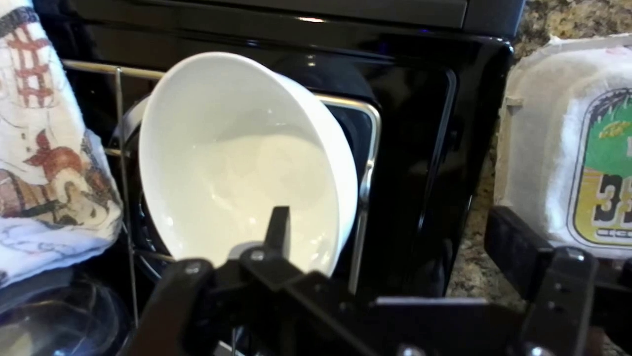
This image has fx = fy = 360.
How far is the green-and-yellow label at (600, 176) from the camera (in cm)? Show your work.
True span ≈ 6.7 cm
Endpoints: (600, 96), (600, 244)
Span in the image = 244 - 96 = 148 px
Distance = focal length · true span / span in the image = 360 · 6.7 / 148 = 16.3 cm
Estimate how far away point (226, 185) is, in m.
0.230
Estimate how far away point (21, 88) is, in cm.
24.9
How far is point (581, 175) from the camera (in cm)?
16.0
